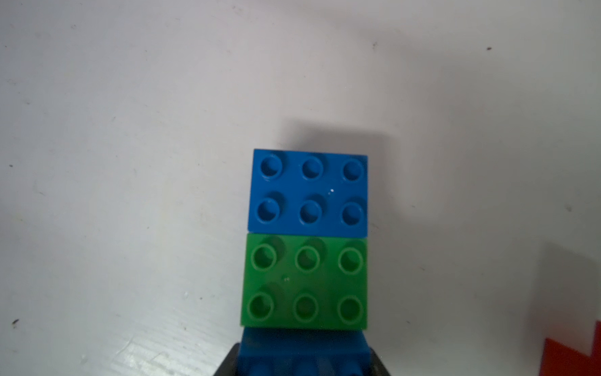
The camera sees the spot at (37, 169) at a depth of 0.124 metres.
In camera coordinates, the spot at (49, 223) has a depth of 0.120 metres.
The spot at (506, 70) has a depth from the camera of 0.143 metres.
From the spot at (118, 141) to the spot at (37, 169) it is 0.043 metres.
The spot at (118, 141) appears at a camera distance of 0.127 metres.
The spot at (506, 70) lies at a distance from the spot at (114, 124) of about 0.240 metres.
